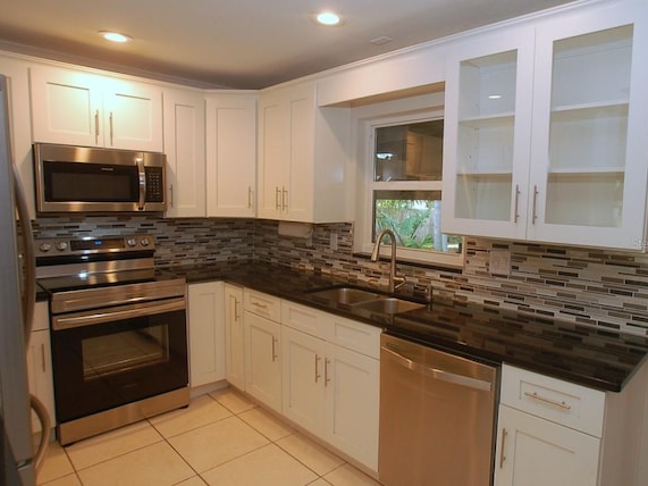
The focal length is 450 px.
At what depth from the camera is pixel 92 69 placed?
2687 millimetres

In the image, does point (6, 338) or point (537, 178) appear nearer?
point (6, 338)

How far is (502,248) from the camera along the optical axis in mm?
2274

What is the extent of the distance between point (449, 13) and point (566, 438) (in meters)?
1.81

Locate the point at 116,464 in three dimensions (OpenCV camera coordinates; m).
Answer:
(-1.11, 1.18, 2.39)

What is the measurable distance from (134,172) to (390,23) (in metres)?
1.78

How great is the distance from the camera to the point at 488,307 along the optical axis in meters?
2.32

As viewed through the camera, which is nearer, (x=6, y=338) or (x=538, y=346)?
(x=6, y=338)

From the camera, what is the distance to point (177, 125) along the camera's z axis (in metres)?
3.07

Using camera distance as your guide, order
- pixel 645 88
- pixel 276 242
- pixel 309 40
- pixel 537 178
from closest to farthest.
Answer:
pixel 645 88 < pixel 537 178 < pixel 309 40 < pixel 276 242

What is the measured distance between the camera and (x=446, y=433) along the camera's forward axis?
1824 mm

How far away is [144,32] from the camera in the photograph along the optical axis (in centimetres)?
237

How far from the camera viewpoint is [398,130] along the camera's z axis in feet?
9.44

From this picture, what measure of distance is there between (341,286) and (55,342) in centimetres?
167

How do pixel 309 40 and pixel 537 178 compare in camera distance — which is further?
pixel 309 40

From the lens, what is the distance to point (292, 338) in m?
2.61

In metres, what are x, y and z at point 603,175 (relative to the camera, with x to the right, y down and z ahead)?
(1.14, -0.28, 1.82)

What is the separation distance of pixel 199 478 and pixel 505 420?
60.9 inches

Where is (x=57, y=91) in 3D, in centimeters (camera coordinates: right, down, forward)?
(-155, -88, 260)

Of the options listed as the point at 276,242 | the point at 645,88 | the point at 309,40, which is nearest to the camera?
the point at 645,88

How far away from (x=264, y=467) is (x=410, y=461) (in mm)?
836

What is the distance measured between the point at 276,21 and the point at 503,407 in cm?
198

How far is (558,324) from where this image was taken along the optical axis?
6.67 ft
